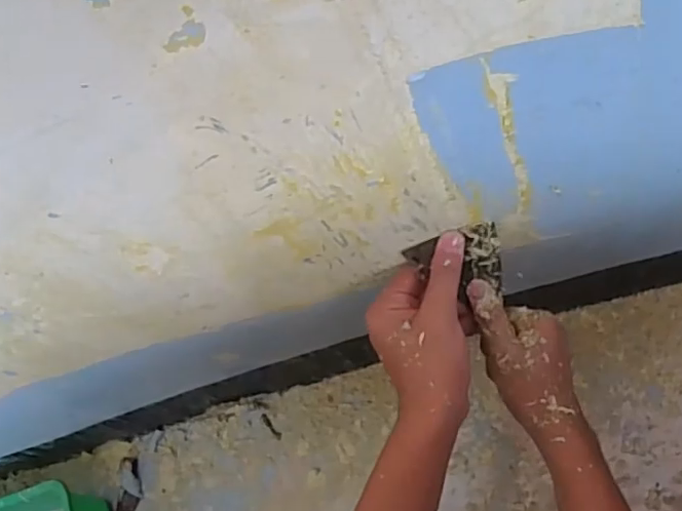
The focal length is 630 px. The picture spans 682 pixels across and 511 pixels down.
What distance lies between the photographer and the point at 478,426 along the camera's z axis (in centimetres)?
67.6

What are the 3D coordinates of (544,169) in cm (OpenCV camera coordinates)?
(12.8, -5.9, 39.3)

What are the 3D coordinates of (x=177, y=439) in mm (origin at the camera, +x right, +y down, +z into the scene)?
(-226, 231, 801)

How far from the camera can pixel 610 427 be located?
24.70 inches

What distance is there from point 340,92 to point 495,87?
0.256 feet

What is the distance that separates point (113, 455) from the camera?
849mm

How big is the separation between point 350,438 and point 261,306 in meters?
0.273

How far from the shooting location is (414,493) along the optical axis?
39.6 cm

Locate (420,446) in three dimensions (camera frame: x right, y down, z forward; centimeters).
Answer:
(5.2, 12.8, 40.9)

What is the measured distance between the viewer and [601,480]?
0.416 metres

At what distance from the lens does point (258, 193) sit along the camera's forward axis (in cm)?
36.6

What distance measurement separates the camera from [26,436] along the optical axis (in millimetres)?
724

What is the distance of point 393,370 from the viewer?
0.447m

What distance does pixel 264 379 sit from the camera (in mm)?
724

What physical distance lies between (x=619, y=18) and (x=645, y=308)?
484 millimetres
